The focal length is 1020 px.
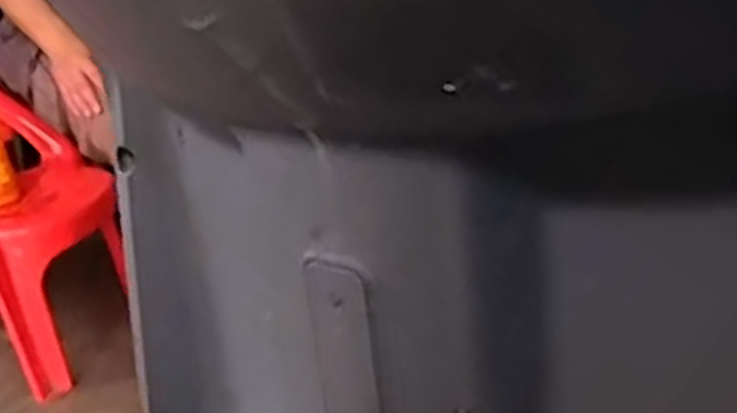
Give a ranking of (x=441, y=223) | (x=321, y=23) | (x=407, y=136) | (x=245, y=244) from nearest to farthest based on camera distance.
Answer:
(x=321, y=23) → (x=407, y=136) → (x=441, y=223) → (x=245, y=244)

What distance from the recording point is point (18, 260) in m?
1.686

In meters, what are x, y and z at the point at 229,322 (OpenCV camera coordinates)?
(-0.070, 0.059, 0.518)

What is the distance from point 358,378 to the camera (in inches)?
14.92

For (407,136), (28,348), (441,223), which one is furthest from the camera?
(28,348)

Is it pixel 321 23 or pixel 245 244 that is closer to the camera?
pixel 321 23

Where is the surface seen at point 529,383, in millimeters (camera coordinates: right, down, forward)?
(58, 64, 367)

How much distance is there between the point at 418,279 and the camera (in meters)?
0.356

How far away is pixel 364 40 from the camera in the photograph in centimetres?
28.5

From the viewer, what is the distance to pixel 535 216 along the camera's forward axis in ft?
1.131

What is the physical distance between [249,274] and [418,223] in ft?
0.572

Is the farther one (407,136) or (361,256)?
(361,256)

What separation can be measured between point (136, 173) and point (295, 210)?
0.307 ft

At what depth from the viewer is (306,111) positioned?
1.085ft

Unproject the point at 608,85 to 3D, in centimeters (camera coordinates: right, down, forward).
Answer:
(6.3, -3.2, 26.9)

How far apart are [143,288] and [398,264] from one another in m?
0.224

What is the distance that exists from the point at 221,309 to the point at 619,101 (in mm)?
296

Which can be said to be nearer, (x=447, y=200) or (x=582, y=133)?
(x=582, y=133)

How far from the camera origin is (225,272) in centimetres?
51.2

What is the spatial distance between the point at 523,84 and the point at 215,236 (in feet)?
0.855

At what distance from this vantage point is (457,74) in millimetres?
284

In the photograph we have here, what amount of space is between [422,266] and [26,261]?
1.462m

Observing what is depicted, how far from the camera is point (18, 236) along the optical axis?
1.691m
